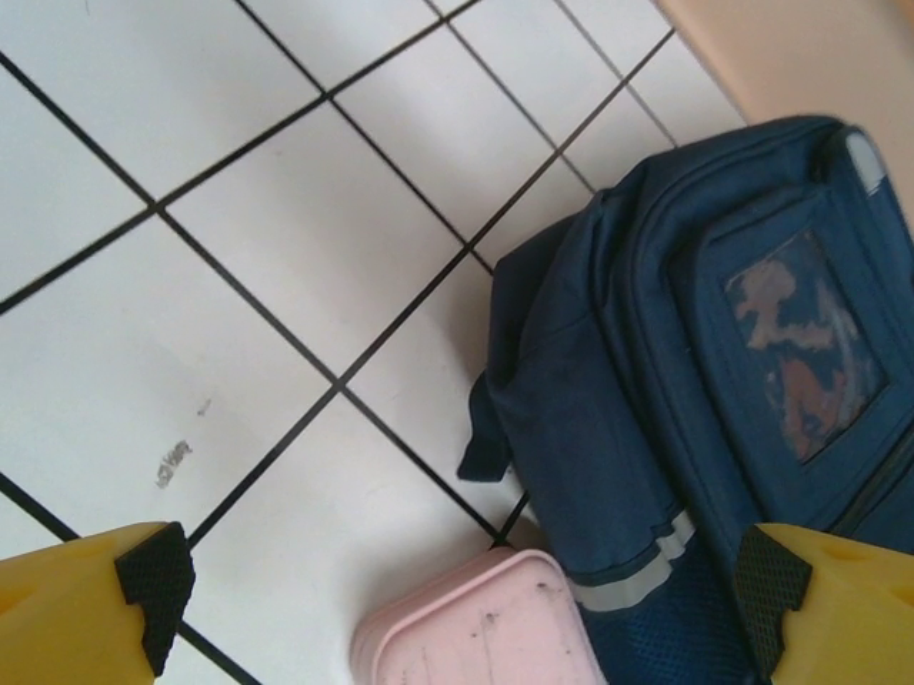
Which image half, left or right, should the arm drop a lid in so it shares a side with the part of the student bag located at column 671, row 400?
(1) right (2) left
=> (1)
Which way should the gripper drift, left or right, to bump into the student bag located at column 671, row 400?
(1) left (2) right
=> (2)
